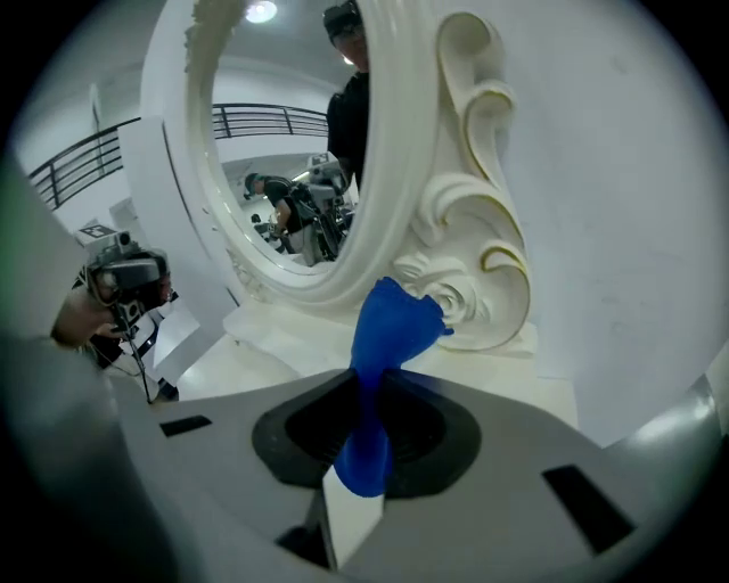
1. What's the distance to pixel <252, 378> from the camera position?
0.368 m.
2. What's the distance to the cloth at pixel <385, 334> from the camera position?
0.106 m.
3. What's the distance to the carved frame scroll at pixel <467, 262> from the camera position?
0.148 m.
4. What's the distance to pixel <311, 330> from the camera position?
0.337 m.
5. What's the distance to pixel <466, 215> from the camera position?
0.124 m.
6. What's the distance to pixel <272, 313> from the camera position?
0.428 m.
7. How far back from the lens is pixel <275, 270>?
Maybe 0.341 m.
